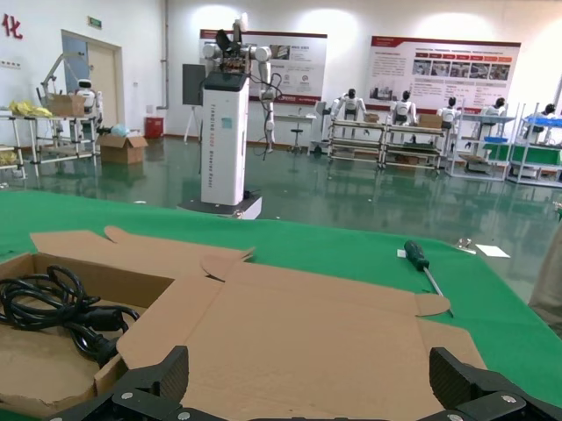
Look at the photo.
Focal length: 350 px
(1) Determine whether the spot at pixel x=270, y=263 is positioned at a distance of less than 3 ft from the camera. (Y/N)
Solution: Y
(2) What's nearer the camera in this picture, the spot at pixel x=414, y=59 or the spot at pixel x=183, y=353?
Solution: The spot at pixel x=183, y=353
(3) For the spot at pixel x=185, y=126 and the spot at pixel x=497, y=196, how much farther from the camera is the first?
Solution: 7.6 ft
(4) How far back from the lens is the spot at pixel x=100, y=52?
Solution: 18.8 ft
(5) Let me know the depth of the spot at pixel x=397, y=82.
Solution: 20.1 ft
